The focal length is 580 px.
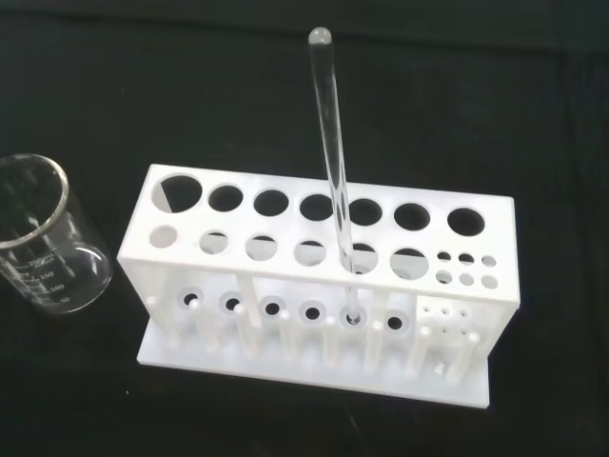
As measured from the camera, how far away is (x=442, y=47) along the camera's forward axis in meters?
0.56

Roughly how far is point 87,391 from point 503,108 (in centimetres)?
40.1

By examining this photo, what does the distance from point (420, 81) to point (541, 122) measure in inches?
4.37

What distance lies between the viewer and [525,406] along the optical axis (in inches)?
14.56

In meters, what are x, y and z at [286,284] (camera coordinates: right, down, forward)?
(-0.015, 0.039, 0.414)

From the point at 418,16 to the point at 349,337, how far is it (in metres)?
0.35

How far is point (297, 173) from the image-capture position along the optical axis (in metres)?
0.48

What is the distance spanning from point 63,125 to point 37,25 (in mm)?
146

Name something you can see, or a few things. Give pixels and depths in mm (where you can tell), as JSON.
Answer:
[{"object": "clear glass rod", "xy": [333, 181]}, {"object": "clear glass beaker", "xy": [43, 239]}, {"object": "white test tube rack", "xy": [314, 295], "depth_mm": 410}]

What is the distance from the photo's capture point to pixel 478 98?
51.8 cm

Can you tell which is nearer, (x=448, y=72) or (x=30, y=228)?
(x=30, y=228)

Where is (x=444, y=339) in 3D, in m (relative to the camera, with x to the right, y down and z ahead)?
(0.089, 0.072, 0.380)

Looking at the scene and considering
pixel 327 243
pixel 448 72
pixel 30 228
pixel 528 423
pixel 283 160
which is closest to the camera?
pixel 327 243

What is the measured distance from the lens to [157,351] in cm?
38.9

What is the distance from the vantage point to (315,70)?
20.4 cm

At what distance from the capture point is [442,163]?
479mm

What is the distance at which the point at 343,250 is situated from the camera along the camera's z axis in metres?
0.32

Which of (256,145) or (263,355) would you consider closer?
(263,355)
